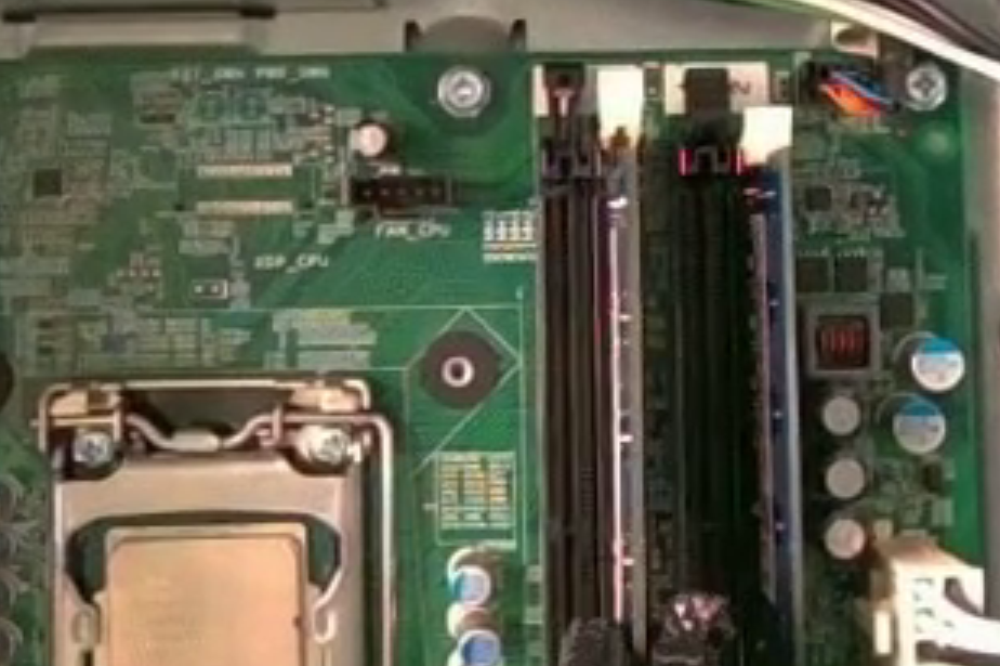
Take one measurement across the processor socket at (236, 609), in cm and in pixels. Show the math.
True size ≈ 4.7 cm
Edge pixels: (56, 609), (368, 609)
Size in pixels = 368 - 56 = 312 px
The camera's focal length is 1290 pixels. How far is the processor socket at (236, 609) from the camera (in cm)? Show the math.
Distance from the camera = focal length * true size / size in pixels = 1290 * 4.7 / 312 = 19.4 cm
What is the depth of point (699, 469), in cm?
18.7
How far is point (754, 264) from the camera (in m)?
0.18
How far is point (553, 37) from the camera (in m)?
0.21
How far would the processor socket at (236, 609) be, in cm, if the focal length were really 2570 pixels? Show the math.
Distance from the camera = focal length * true size / size in pixels = 2570 * 4.7 / 312 = 38.7 cm
